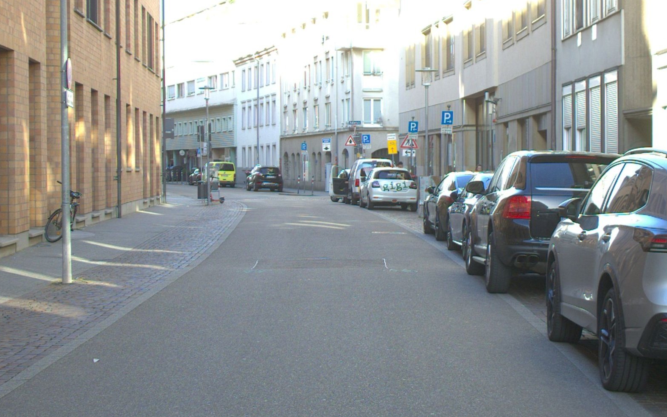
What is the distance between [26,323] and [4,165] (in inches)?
371

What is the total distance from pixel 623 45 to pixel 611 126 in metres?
2.08

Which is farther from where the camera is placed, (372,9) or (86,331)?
(372,9)

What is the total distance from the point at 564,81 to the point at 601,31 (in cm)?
484

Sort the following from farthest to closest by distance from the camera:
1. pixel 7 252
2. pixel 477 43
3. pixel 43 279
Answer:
pixel 477 43, pixel 7 252, pixel 43 279

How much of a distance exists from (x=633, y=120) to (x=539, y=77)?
12.3m

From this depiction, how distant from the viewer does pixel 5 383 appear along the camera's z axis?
10.3m

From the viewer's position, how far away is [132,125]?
1658 inches

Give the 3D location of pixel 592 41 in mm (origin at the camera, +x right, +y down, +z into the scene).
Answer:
(5395, -3455, 30411)

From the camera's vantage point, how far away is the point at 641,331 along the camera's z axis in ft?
30.6

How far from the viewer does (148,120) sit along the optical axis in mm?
48231

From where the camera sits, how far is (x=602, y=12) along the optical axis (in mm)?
29017

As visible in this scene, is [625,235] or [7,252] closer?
[625,235]

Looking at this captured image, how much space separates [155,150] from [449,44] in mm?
14085

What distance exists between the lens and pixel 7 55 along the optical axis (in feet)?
75.9

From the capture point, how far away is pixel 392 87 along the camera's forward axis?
262 feet

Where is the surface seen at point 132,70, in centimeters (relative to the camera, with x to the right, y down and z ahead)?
(-583, -399, 4207)

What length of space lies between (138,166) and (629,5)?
22.1 m

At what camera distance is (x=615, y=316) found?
10137 mm

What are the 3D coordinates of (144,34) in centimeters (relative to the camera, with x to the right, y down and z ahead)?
(-617, -566, 4742)

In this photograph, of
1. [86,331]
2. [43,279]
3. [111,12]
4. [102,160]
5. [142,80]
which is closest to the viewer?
[86,331]

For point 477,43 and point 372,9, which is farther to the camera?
point 372,9

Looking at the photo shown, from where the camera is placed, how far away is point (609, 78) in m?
28.4
